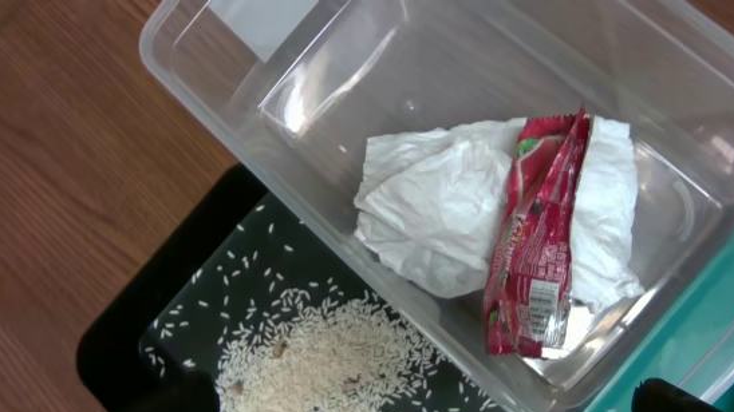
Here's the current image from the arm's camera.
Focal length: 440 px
object length the red wrapper (meters):
0.125
depth reading for the red wrapper (meters):
0.240
